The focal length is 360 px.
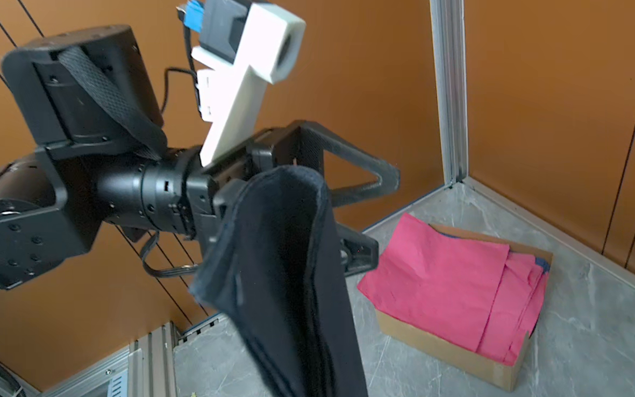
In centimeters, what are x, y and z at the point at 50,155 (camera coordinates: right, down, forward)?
(-16.3, -2.4, 22.3)

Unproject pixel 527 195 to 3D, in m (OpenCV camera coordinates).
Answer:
(0.418, -0.004, 0.718)

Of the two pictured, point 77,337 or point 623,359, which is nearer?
point 623,359

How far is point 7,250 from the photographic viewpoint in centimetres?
22.7

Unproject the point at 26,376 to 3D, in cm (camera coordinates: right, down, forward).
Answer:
(-55.8, 32.0, 68.0)

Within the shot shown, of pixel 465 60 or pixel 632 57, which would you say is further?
pixel 465 60

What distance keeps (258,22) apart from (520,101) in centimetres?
60.5

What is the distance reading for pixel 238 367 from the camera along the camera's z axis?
0.623 meters

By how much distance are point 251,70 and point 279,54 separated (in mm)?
17

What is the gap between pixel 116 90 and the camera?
0.703 feet

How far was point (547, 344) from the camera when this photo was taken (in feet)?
1.652

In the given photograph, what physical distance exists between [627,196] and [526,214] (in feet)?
0.590

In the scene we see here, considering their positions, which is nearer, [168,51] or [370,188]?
[370,188]

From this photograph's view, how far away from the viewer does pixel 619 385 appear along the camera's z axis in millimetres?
441

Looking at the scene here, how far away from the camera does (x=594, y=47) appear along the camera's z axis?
0.496 meters

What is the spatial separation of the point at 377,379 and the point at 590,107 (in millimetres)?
490

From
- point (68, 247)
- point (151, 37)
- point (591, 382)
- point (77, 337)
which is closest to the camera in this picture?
point (68, 247)

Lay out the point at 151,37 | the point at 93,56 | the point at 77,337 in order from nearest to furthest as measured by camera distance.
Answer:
the point at 93,56, the point at 151,37, the point at 77,337

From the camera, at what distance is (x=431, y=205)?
2.604ft

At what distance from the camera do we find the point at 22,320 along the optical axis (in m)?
0.633

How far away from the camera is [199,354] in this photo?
0.670 m

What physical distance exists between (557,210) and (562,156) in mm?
108

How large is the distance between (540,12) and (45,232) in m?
0.655
